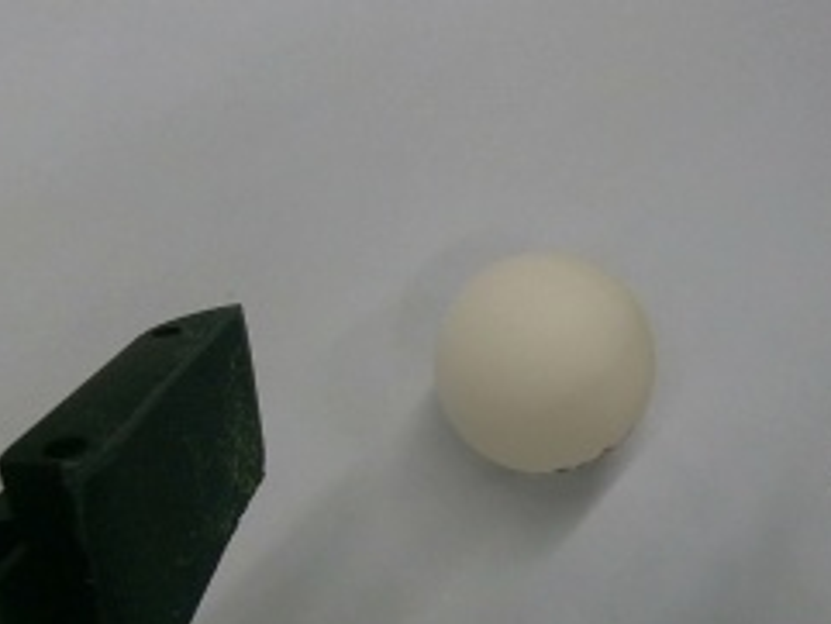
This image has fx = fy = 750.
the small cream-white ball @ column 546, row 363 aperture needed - 3.7 cm.
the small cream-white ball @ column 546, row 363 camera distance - 12.1 cm.
